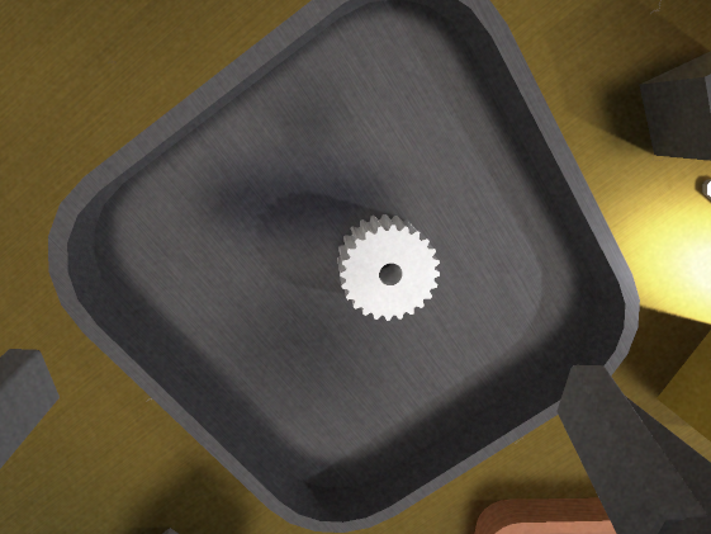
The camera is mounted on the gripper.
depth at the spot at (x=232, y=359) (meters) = 0.20
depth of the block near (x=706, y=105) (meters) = 0.15
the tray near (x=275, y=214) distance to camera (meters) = 0.18
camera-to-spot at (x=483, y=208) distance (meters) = 0.19
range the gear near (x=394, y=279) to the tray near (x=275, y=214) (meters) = 0.06
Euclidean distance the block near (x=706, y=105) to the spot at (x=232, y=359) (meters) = 0.21
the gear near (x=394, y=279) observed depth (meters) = 0.18
